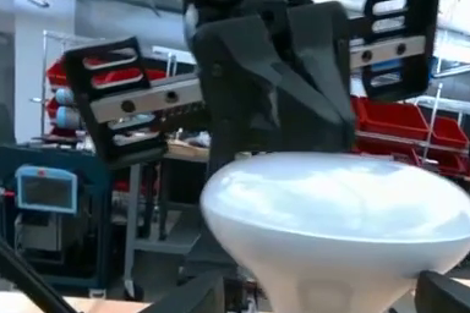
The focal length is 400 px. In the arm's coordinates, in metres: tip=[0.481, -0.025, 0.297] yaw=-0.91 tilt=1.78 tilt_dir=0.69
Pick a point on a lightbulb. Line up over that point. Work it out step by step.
Lightbulb: pixel (342, 240)
Spot straight below the gripper: (322, 283)
Offset right in the picture ≈ 0.004 m
Offset up in the picture ≈ 0.000 m
Picture right, in the arm's axes = (cos(yaw), sin(yaw)) = (cos(-0.91), sin(-0.91)) = (0.614, -0.790)
Picture up, in the arm's axes = (-sin(yaw), cos(yaw)) = (0.790, 0.614)
Move = offset right × picture right + offset up × picture up = 0.004 × (0.614, -0.790) + 0.000 × (0.790, 0.614) = (0.002, -0.003) m
Goal = tip + move = (0.481, -0.025) + (0.002, -0.003) = (0.483, -0.028) m
Length of the move = √(0.002² + (-0.003)²) = 0.004 m
Lined up to begin with (within 0.02 m)? 0.004 < 0.02, so yes
